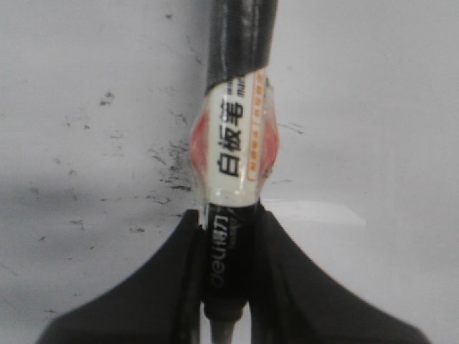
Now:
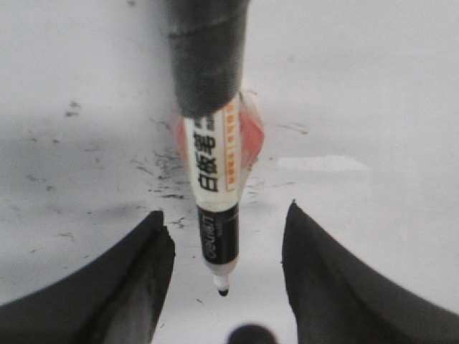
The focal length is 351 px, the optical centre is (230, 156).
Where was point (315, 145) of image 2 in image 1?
[308, 145]
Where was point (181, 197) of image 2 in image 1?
[189, 189]
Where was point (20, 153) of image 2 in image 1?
[53, 137]
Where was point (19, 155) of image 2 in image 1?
[52, 138]
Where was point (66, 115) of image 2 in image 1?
[100, 103]
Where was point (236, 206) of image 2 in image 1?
moved
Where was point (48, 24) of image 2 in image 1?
[101, 24]
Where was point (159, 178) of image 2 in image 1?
[171, 168]
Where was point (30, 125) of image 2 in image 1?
[67, 111]
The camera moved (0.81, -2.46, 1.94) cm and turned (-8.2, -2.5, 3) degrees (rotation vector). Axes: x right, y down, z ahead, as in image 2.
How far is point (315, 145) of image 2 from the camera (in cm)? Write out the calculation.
In image 1: (308, 145)
Lens distortion: small
Without the rotation = (308, 145) rotated by (8.2, 2.5, -3) degrees = (324, 89)
Shift in y = 89 - 145 = -56 px
Pixels from centre = 89 - 156 = -67 px
Depth = (focal length * move down - pixels from centre * move ahead) / shift = (351 * (-2.46) - (-67) * 1.94) / (-56) = (-863.46 - (-129.98)) / (-56) = -733.48 / (-56) = 13.1 cm
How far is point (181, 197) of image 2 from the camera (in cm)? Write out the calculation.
In image 1: (189, 189)
Lens distortion: small
Without the rotation = (189, 189) rotated by (8.2, 2.5, -3) degrees = (205, 140)
Shift in y = 140 - 197 = -57 px
Pixels from centre = 140 - 156 = -16 px
Depth = (focal length * move down - pixels from centre * move ahead) / shift = (351 * (-2.46) - (-16) * 1.94) / (-57) = (-863.46 - (-31.04)) / (-57) = -832.42 / (-57) = 14.6 cm
